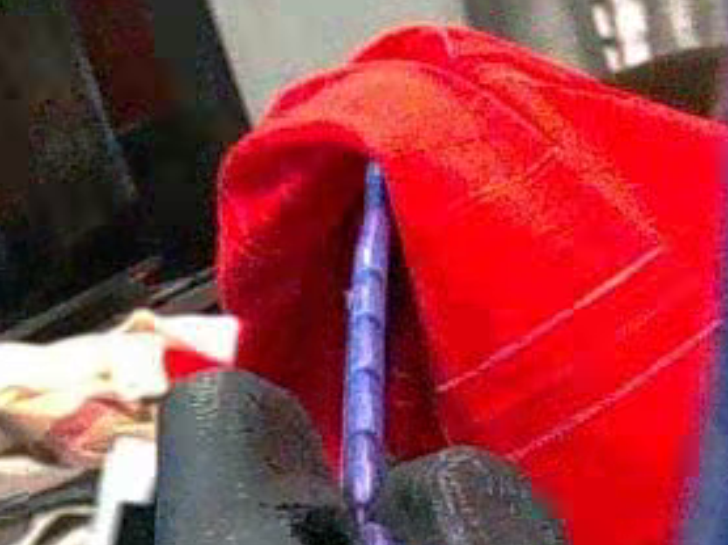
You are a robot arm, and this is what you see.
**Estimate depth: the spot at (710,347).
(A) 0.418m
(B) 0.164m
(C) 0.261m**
B

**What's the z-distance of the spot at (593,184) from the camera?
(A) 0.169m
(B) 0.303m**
A

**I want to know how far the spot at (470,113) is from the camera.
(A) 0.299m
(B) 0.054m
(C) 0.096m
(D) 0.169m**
D

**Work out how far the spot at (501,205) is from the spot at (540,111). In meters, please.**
0.022m

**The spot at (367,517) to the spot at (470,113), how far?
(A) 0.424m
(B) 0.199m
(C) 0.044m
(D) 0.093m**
D

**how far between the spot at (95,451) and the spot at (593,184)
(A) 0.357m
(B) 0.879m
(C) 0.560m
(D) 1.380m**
C

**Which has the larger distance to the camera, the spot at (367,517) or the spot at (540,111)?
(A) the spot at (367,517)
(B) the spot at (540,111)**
B

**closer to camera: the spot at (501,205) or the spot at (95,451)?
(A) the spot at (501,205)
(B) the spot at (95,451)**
A

